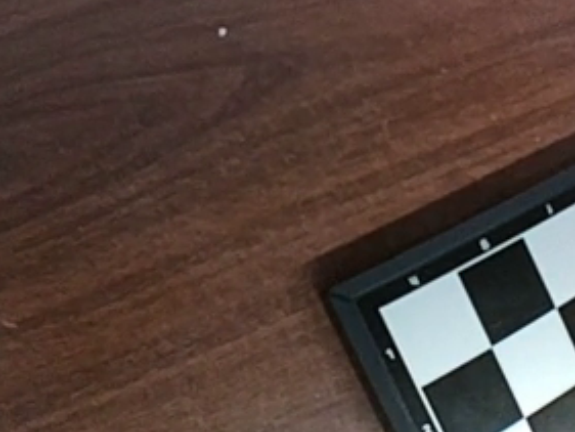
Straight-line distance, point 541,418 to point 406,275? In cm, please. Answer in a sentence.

The vector from point 541,418 to point 406,275 has a length of 7.9cm.

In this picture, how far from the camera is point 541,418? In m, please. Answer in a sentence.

The z-distance from the camera to point 541,418 is 0.247m.

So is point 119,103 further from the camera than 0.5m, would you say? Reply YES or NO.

NO.

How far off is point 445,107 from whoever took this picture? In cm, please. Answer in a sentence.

Relative to the camera, point 445,107 sits at a depth of 27.7cm.

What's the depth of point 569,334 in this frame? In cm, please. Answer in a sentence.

Along the camera's viewing axis, point 569,334 is 25.3cm out.

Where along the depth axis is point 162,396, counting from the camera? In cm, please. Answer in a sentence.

Point 162,396 lies at roughly 24.5cm from the camera.

